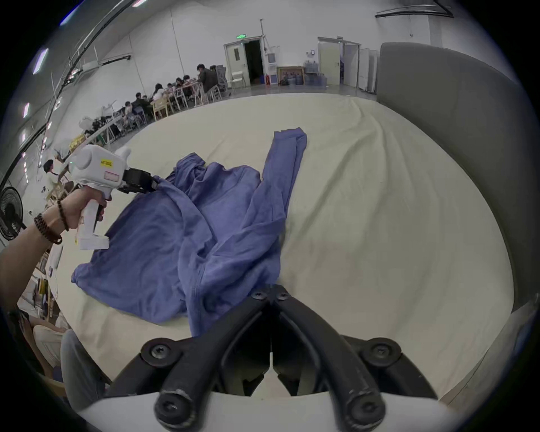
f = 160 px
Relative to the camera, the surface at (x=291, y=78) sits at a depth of 4.13m.
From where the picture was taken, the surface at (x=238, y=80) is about 4.38m away.
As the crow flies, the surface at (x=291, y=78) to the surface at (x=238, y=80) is 1.90m.
